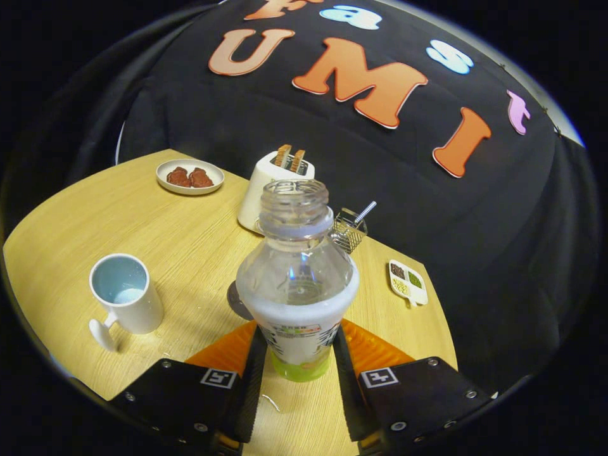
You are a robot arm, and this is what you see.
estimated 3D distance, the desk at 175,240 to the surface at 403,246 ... 72.9 centimetres
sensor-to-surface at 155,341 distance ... 17.5 centimetres
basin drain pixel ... no basin drain in view
